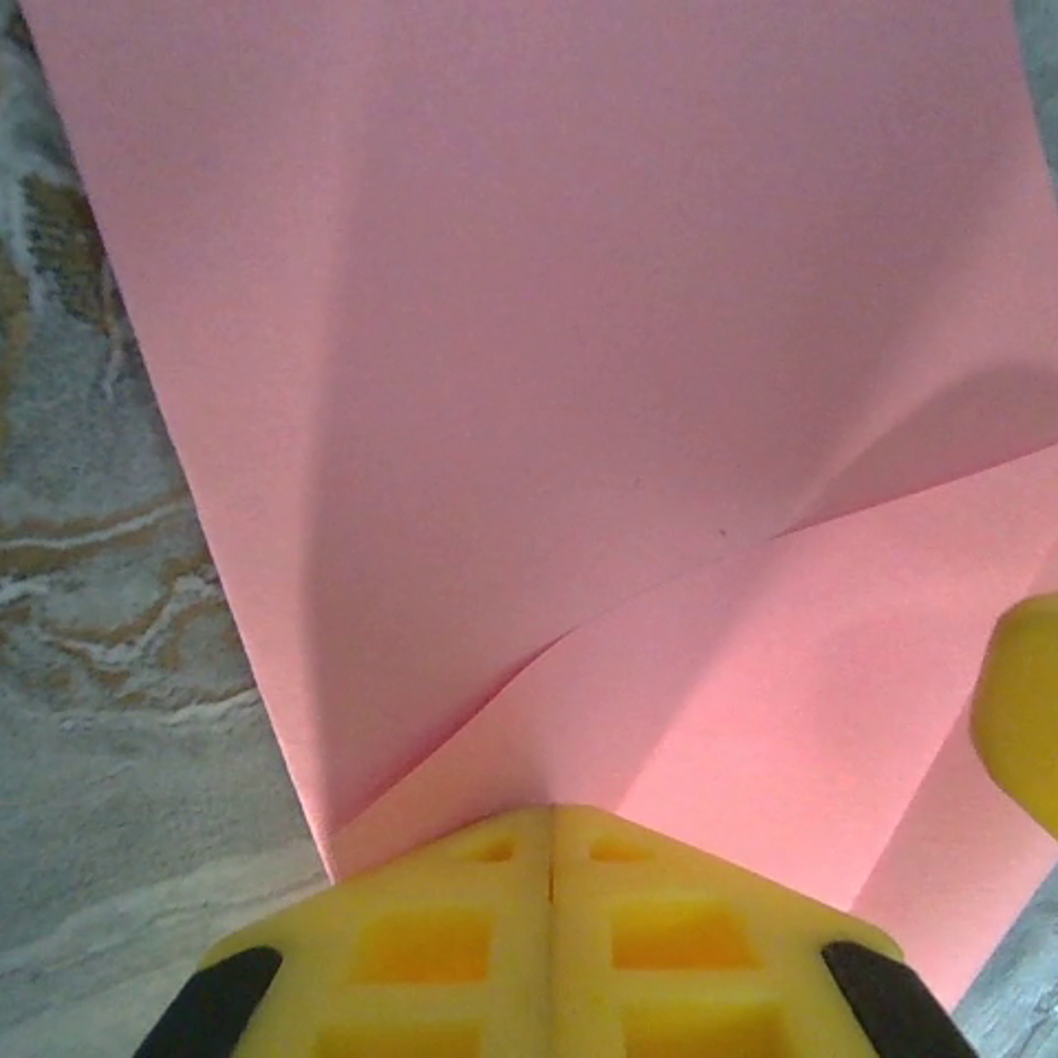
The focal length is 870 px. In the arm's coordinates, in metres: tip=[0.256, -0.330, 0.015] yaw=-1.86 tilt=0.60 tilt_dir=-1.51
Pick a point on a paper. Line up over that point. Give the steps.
Paper: at (624, 369)
Where the gripper would land: (543, 855)
Error right in the picture ≈ 0.008 m
Error up in the picture ≈ 0.051 m
Picture right, in the arm's axes = (cos(yaw), sin(yaw)) = (cos(-1.86), sin(-1.86)) = (-0.285, -0.958)
Picture up, in the arm's axes = (-sin(yaw), cos(yaw)) = (0.958, -0.285)
Move = error right × picture right + error up × picture up = 0.008 × (-0.285, -0.958) + 0.051 × (0.958, -0.285) = (0.047, -0.022) m
New position = tip + move = (0.256, -0.330) + (0.047, -0.022) = (0.303, -0.352) m
Distance to move = √(0.047² + (-0.022)²) = 0.052 m
Lined up already (within 0.02 m)? 0.052 ≥ 0.02, so no
